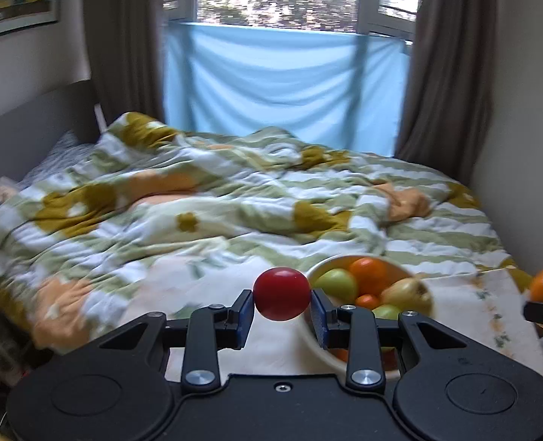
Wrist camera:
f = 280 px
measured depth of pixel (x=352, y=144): 149.4 centimeters
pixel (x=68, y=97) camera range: 107.1 centimeters
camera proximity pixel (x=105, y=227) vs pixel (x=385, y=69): Pixel (x=105, y=227)
